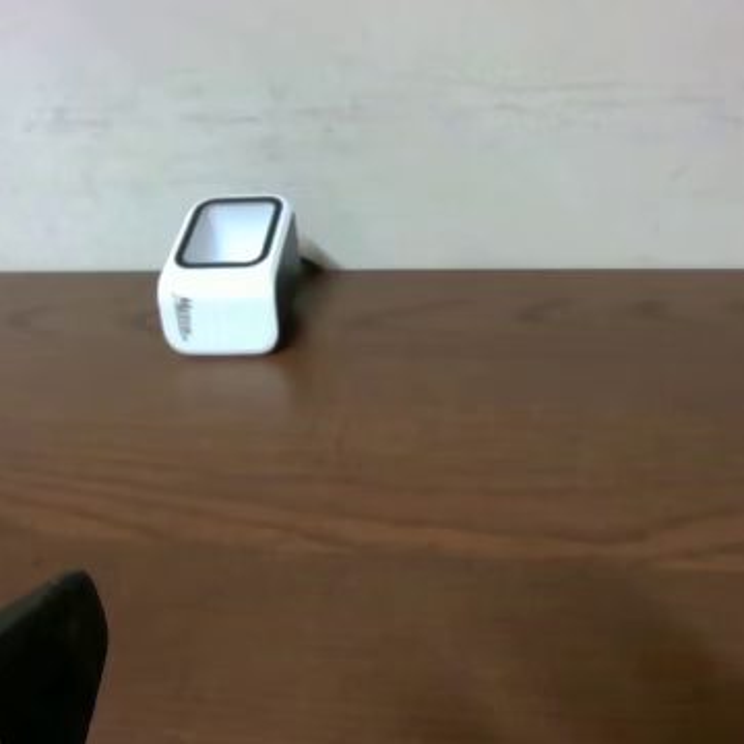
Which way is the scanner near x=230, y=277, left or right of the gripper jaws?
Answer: left
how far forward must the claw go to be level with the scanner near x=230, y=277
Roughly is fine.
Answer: 38 cm
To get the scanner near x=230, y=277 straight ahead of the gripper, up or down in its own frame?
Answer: down
